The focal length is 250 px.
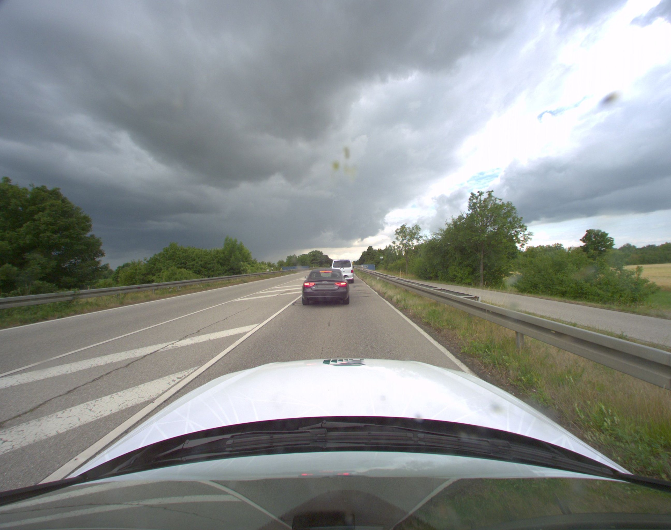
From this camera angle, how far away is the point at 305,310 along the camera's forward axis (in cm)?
866

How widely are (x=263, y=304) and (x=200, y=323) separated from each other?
3238 millimetres

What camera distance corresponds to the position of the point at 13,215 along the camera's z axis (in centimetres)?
1646

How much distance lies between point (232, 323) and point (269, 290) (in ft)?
30.8

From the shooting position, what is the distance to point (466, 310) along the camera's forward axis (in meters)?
5.31

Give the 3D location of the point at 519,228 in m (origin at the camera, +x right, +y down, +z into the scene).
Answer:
(10.47, -2.02, 14.62)

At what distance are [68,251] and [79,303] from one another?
17432mm

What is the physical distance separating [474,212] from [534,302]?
8081 mm

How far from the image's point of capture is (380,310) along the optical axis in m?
8.30

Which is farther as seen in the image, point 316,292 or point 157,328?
point 316,292

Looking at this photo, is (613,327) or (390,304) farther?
(390,304)

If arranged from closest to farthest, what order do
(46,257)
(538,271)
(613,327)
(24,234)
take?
1. (613,327)
2. (538,271)
3. (24,234)
4. (46,257)

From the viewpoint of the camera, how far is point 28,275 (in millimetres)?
15723

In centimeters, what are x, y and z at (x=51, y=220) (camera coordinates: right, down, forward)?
(-1885, -279, 1638)

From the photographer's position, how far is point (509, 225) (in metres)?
14.1

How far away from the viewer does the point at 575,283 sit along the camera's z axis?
10288 millimetres

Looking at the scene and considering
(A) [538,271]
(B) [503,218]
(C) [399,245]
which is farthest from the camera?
(C) [399,245]

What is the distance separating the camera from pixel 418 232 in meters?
30.1

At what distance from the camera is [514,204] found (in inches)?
583

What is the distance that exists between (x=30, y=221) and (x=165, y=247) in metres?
11.7

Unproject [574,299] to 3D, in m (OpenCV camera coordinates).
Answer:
(8.48, 1.30, 9.11)

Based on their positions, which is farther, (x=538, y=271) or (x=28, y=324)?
(x=538, y=271)

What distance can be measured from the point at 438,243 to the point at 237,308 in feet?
51.7
